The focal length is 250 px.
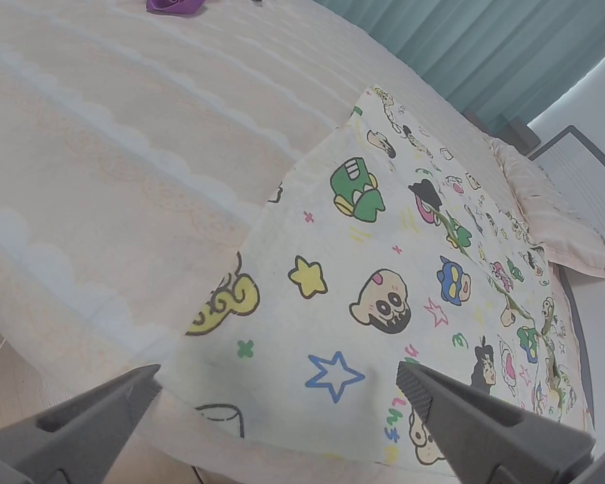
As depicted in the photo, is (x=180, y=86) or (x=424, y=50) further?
(x=424, y=50)

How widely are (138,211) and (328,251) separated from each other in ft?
0.32

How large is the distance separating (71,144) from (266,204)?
0.11 meters

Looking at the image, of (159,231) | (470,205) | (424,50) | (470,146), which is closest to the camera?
(159,231)

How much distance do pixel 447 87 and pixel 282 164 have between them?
66.36 inches

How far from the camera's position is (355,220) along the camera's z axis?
0.538 feet

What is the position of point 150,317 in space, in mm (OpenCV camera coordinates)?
(-58, 29, 84)

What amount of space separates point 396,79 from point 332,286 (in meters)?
0.69

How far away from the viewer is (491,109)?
4.274ft

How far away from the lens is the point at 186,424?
0.08 metres

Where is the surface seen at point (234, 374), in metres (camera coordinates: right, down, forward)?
(-0.026, 0.052, 0.089)

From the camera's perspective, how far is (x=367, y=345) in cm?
12.0

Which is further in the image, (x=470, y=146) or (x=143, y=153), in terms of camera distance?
(x=470, y=146)

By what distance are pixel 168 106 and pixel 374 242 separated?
0.16m

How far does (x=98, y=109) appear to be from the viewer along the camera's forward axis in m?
0.11

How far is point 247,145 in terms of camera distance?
15.6 cm

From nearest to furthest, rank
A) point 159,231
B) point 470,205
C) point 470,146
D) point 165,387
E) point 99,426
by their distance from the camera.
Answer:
point 99,426 < point 165,387 < point 159,231 < point 470,205 < point 470,146

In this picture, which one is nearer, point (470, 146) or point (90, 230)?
point (90, 230)

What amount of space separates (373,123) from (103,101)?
273 millimetres

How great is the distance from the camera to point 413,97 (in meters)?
0.55

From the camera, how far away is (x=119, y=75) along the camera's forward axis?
0.426 ft

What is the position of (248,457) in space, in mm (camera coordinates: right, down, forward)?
(-21, 92, 84)

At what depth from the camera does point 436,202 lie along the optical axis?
0.815 ft
